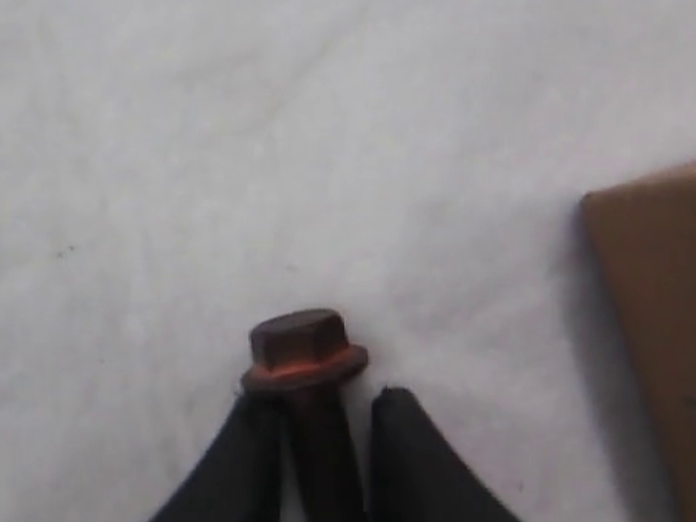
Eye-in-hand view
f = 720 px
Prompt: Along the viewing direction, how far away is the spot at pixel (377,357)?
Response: 13.4cm

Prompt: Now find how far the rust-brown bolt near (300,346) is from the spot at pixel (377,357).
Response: 2.5cm

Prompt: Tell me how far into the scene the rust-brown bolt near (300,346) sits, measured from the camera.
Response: 11.4cm

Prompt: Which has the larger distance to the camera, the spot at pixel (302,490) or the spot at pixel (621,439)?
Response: the spot at pixel (621,439)

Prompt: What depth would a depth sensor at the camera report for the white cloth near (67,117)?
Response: 12.5cm

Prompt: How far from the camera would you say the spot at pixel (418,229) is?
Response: 13.3cm

